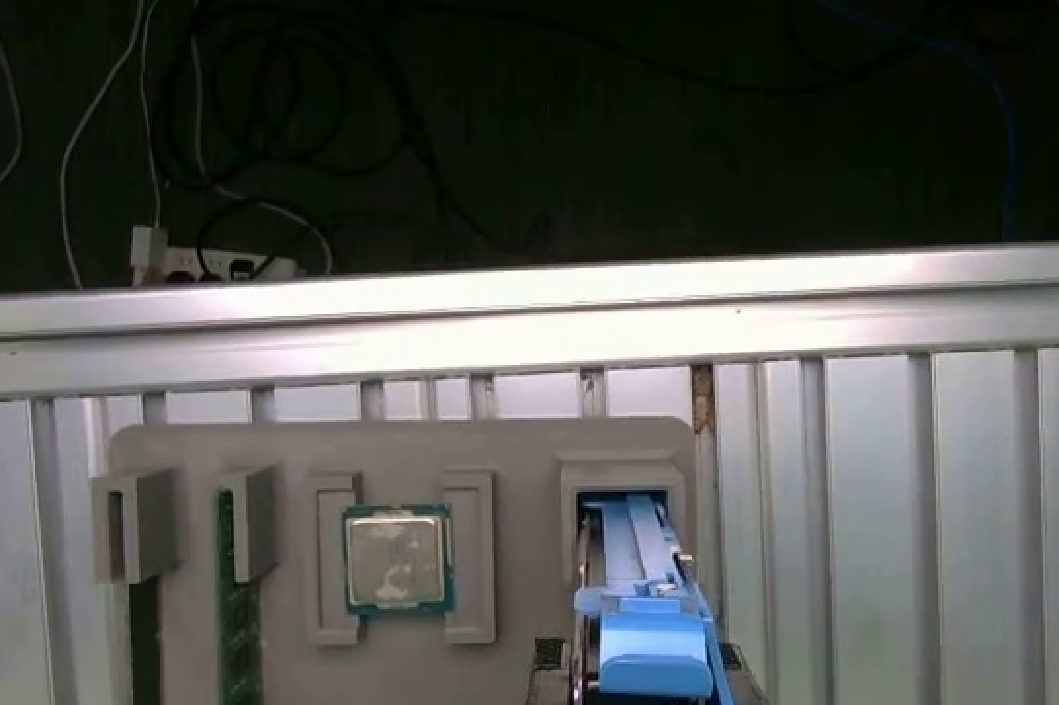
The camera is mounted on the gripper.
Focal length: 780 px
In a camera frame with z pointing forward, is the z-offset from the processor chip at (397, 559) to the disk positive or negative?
negative
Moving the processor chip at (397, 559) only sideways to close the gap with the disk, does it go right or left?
right
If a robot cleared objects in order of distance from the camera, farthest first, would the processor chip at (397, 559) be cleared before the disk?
yes
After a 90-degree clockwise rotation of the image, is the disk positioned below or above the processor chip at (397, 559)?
below
